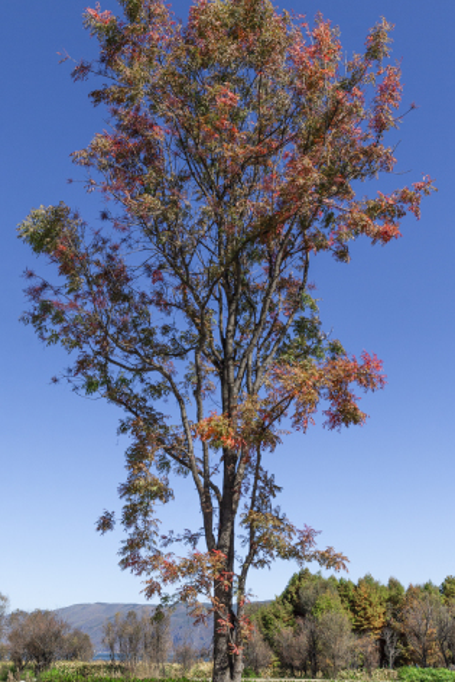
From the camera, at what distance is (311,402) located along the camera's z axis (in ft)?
28.5

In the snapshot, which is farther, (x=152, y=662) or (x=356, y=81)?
(x=152, y=662)

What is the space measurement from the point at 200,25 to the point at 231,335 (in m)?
4.64

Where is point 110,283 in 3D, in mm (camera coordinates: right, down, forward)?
(-1862, -907, 11025)

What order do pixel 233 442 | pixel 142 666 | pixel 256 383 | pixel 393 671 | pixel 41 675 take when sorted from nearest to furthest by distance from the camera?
pixel 233 442 < pixel 256 383 < pixel 41 675 < pixel 142 666 < pixel 393 671

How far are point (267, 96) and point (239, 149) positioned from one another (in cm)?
151

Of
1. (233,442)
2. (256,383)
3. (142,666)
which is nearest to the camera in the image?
(233,442)

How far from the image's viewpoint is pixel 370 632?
46.7m

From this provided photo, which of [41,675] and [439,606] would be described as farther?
[439,606]

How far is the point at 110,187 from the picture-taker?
1057 cm

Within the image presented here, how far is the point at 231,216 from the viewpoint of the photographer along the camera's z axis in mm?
10181

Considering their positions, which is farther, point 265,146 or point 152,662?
point 152,662

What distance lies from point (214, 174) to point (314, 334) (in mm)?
2994

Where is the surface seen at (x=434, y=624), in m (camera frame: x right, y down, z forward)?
(11.60, 15.95, 38.92)

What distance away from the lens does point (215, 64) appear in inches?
425

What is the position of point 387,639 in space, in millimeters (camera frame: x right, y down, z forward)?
(9651, 17967, 41591)

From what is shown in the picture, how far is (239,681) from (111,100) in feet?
28.7

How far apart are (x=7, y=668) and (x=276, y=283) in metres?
31.4

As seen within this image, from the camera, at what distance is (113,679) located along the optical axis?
19530mm

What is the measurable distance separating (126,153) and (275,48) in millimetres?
2711

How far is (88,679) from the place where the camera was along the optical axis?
63.7ft

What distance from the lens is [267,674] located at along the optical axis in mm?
40520

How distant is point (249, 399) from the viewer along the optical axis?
9.41m
